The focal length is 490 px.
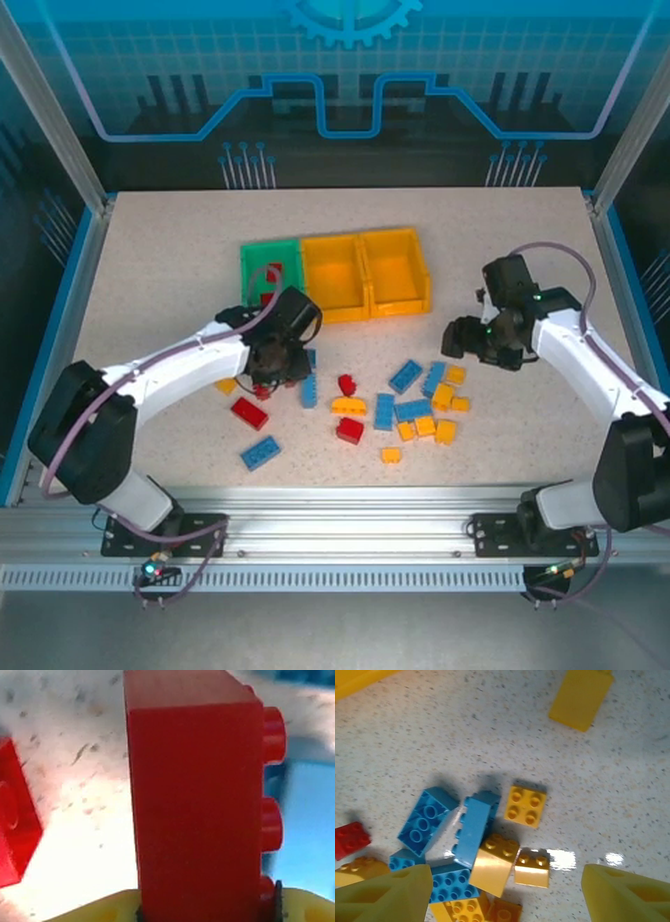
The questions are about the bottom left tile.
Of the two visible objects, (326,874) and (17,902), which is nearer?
(326,874)

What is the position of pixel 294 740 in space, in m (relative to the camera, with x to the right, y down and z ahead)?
(0.038, -0.016, 0.143)

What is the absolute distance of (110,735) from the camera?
0.14 meters

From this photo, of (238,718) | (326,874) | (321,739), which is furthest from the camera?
(321,739)

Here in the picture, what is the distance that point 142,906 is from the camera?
0.272ft

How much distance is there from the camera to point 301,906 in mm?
82

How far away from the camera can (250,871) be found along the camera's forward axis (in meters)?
0.08

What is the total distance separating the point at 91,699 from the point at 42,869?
2.15 inches

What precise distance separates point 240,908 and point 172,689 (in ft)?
0.12

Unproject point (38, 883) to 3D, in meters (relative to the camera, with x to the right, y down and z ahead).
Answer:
(-0.039, 0.026, 0.159)

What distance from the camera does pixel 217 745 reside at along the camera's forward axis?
71 millimetres

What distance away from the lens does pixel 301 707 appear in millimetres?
146

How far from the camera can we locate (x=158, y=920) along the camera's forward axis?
82 millimetres

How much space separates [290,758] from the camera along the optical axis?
0.12 metres

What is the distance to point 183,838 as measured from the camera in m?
0.08

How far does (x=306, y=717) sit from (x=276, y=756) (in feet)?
0.25

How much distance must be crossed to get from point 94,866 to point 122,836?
0.043 feet

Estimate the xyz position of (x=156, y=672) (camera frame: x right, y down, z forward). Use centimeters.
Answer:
(-0.2, -2.4, 9.4)

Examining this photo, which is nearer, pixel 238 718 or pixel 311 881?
pixel 238 718

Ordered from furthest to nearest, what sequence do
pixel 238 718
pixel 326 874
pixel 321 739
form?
pixel 321 739
pixel 326 874
pixel 238 718

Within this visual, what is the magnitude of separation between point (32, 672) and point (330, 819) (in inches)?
3.55

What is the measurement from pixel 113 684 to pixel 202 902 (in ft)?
0.26

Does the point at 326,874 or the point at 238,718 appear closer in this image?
the point at 238,718
